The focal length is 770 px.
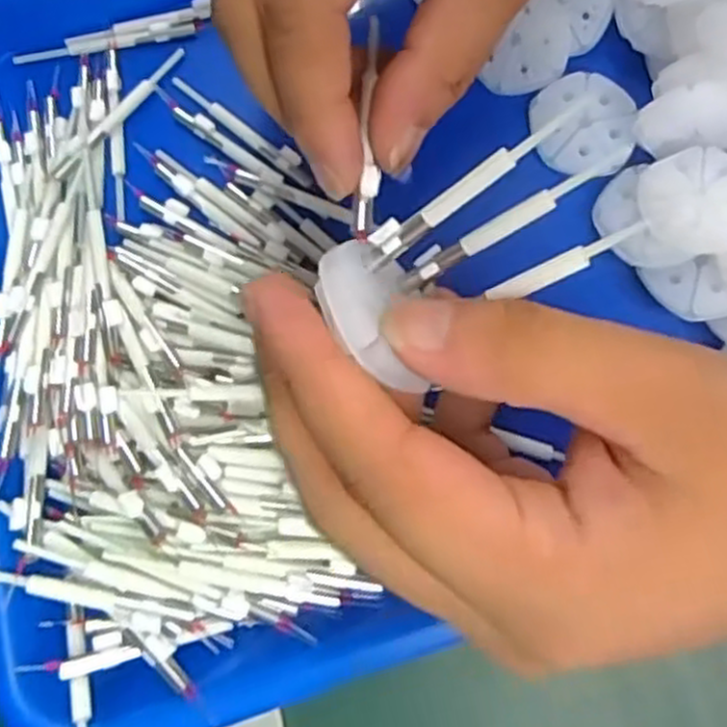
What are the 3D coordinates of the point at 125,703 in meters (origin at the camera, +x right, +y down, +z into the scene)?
(-0.066, 0.088, 0.246)

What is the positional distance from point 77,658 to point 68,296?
10.3 centimetres

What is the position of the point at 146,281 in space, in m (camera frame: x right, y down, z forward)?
(-0.073, -0.029, 0.259)

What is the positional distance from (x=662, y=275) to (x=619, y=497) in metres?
0.117

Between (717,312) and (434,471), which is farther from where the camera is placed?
(717,312)

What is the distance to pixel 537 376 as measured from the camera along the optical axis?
164mm

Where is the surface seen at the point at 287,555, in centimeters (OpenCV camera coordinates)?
(-2.3, 5.2, 24.8)

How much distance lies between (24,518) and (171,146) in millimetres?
125

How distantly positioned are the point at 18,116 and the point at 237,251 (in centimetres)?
9.7

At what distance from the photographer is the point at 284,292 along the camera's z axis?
0.174 meters

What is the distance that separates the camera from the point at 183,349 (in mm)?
258

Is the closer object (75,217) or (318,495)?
(318,495)

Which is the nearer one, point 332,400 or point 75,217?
point 332,400

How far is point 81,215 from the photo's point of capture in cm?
26.2

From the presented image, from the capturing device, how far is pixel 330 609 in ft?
0.815

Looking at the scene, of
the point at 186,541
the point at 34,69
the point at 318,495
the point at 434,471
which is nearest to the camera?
the point at 434,471

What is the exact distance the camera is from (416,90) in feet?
0.597

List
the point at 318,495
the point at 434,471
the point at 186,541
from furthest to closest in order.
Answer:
the point at 186,541
the point at 318,495
the point at 434,471

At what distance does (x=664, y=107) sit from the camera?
242 mm

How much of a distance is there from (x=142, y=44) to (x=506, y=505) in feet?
0.704

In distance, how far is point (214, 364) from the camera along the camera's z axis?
0.256m

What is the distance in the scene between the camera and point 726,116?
0.243m

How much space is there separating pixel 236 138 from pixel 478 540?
17.0cm
